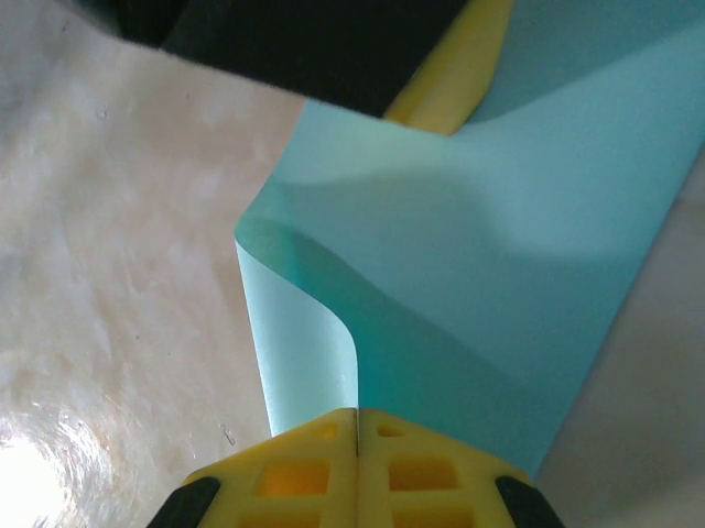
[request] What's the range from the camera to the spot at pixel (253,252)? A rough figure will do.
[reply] That's 13 centimetres.
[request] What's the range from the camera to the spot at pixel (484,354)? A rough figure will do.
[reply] That's 10 centimetres.
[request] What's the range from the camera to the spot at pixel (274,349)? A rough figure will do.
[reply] That's 12 centimetres.
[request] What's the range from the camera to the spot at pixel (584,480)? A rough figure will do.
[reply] That's 9 centimetres.
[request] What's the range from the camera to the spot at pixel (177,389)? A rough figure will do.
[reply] That's 14 centimetres.
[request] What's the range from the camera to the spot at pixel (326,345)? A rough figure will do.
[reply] That's 12 centimetres.
